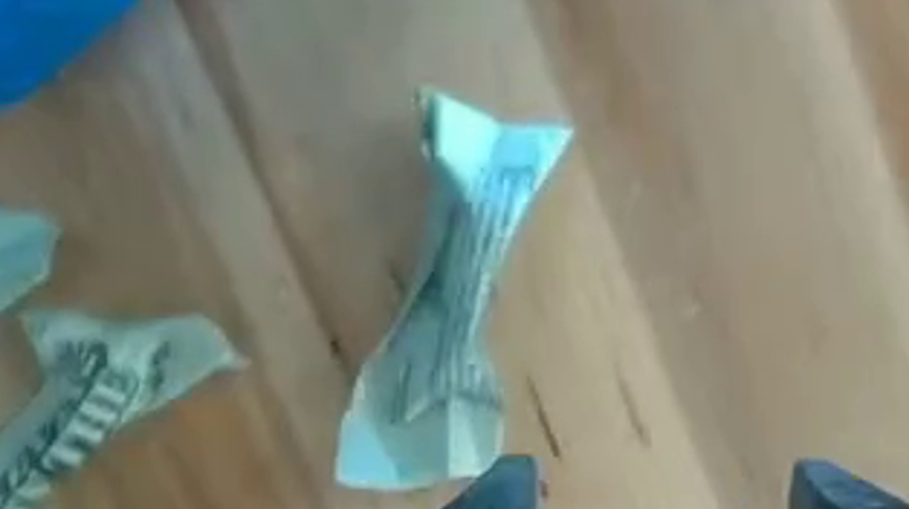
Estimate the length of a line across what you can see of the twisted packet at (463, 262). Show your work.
Physical size ≈ 5.6 cm
Endpoints: (408, 490), (499, 119)
Size in the image = sqrt((499 - 408)^2 + (490 - 119)^2) = 382 px
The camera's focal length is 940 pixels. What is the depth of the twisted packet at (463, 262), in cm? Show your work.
Distance from the camera = focal length * physical size / size in the image = 940 * 5.6 / 382 = 13.8 cm
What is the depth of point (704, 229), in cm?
14.3
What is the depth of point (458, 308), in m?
0.134
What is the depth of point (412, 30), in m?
0.136
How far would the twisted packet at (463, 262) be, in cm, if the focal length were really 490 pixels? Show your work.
Distance from the camera = focal length * physical size / size in the image = 490 * 5.6 / 382 = 7.2 cm
